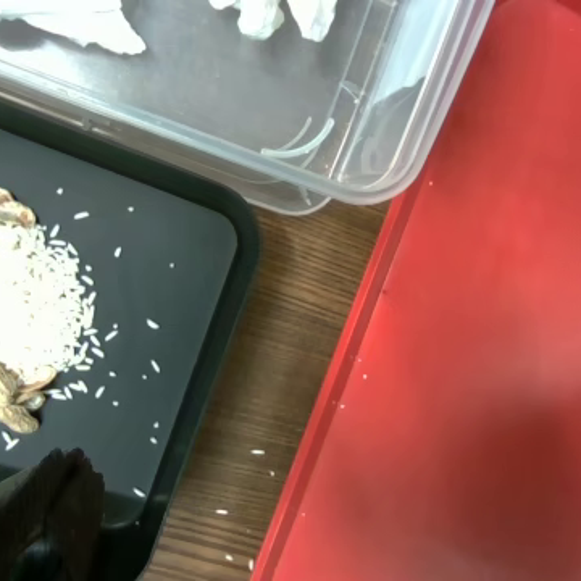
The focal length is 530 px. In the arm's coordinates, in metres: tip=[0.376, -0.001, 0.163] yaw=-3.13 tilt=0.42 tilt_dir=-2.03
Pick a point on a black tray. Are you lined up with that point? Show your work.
Black tray: pixel (191, 226)
Spot straight below the gripper: (281, 330)
Error right in the picture ≈ -0.042 m
Error up in the picture ≈ 0.051 m
Picture right, in the arm's axes = (cos(yaw), sin(yaw)) = (cos(-3.13), sin(-3.13)) = (-1.000, -0.012)
Picture up, in the arm's axes = (-sin(yaw), cos(yaw)) = (0.012, -1.000)
Move = error right · picture right + error up · picture up = -0.042 · (-1.000, -0.012) + 0.051 · (0.012, -1.000) = (0.043, -0.050) m
New position = tip + move = (0.376, -0.001) + (0.043, -0.050) = (0.419, -0.051) m
Length of the move = √(0.043² + (-0.050)²) = 0.066 m
Lined up (within 0.02 m)? 0.066 ≥ 0.02, so no
